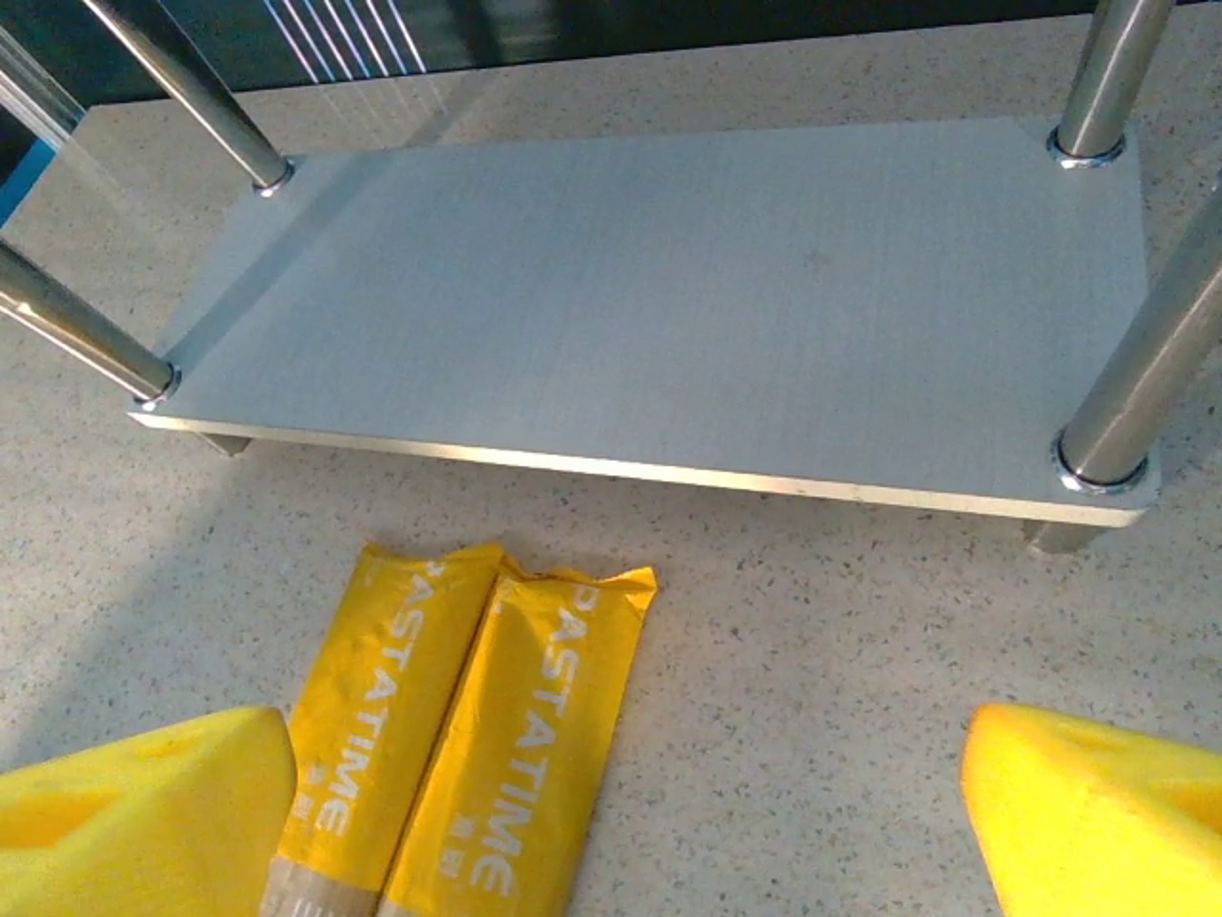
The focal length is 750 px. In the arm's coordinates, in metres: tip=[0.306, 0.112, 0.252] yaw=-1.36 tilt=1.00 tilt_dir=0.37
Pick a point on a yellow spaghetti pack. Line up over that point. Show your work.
Yellow spaghetti pack: at (371, 707)
Spot straight below the gripper: (771, 846)
Error right in the picture ≈ -0.168 m
Error up in the picture ≈ 0.056 m
Picture right, in the arm's axes = (cos(yaw), sin(yaw)) = (cos(-1.36), sin(-1.36)) = (0.209, -0.978)
Picture up, in the arm's axes = (-sin(yaw), cos(yaw)) = (0.978, 0.209)
Move = error right × picture right + error up × picture up = -0.168 × (0.209, -0.978) + 0.056 × (0.978, 0.209) = (0.020, 0.176) m
Goal = tip + move = (0.306, 0.112) + (0.020, 0.176) = (0.326, 0.288) m
Distance to move = √(0.020² + 0.176²) = 0.177 m
Lined up before the move (within 0.02 m)? 0.177 ≥ 0.02, so no
